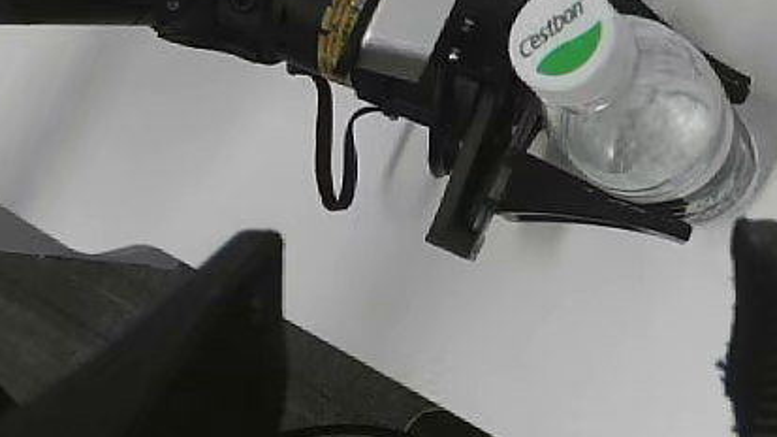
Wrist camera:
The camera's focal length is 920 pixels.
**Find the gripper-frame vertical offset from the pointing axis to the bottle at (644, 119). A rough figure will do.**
It's 5 centimeters down.

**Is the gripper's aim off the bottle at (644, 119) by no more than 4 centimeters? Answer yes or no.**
no

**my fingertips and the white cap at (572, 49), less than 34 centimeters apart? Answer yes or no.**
yes

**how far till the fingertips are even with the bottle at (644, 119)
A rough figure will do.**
About 17 centimeters along the axis.

